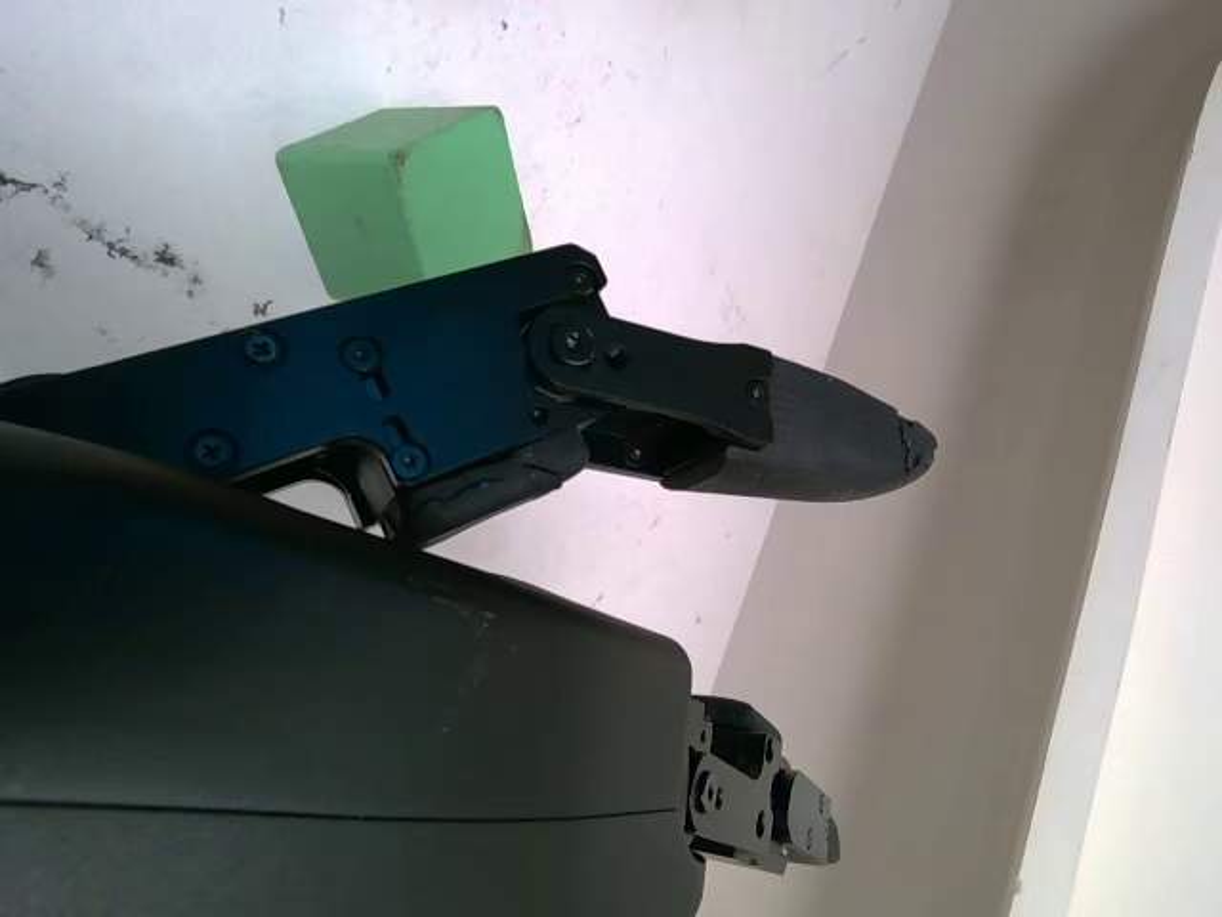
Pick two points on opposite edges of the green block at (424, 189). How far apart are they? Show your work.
Actual size ≈ 6.8 cm
Opposite edges: (299, 221), (515, 166)
Size in the image = √((515 - 299)² + (221 - 166)²) = 223 px
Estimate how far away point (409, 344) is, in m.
0.08
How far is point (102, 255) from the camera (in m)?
0.19
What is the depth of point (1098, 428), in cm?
77.5
